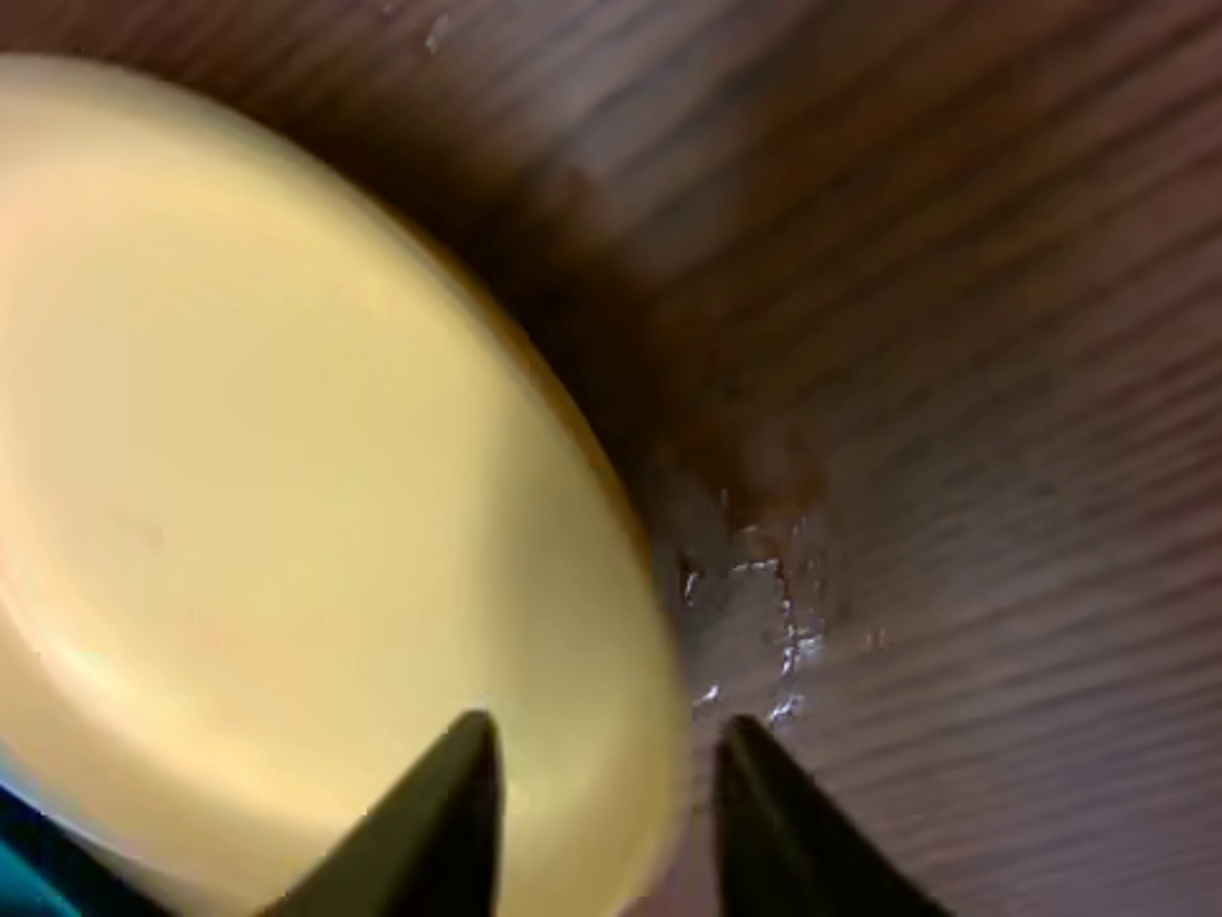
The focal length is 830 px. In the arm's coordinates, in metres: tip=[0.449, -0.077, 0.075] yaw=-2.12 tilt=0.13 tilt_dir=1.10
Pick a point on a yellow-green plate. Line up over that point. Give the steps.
Yellow-green plate: at (179, 459)
Where the gripper would land: (655, 465)
Gap right in the image ≈ -0.091 m
Gap up in the image ≈ 0.004 m
Image right, in the arm's axes = (cos(yaw), sin(yaw)) = (cos(-2.12), sin(-2.12)) = (-0.522, -0.853)
Image up, in the arm's axes = (-sin(yaw), cos(yaw)) = (0.853, -0.522)
Move = gap right * image right + gap up * image up = -0.091 * (-0.522, -0.853) + 0.004 * (0.853, -0.522) = (0.051, 0.076) m
Goal = tip + move = (0.449, -0.077) + (0.051, 0.076) = (0.500, -0.001) m
Length of the move = sqrt(0.051^2 + 0.076^2) = 0.092 m
Lined up already (within 0.02 m)? 0.092 >= 0.02, so no
